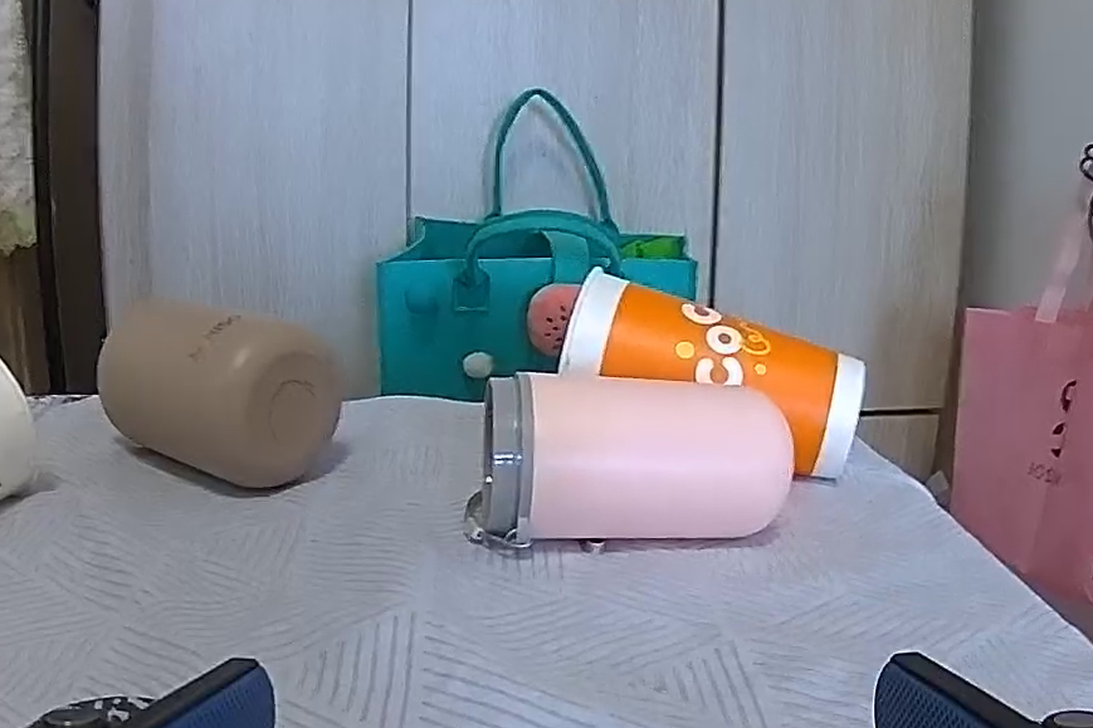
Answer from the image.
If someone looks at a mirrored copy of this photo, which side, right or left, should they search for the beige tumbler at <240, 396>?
right

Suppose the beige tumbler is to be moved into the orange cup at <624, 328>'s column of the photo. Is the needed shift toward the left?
no

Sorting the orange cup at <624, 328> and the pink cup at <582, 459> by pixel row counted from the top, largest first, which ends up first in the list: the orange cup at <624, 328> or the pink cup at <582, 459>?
the pink cup

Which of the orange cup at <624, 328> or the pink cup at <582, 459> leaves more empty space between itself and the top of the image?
the pink cup

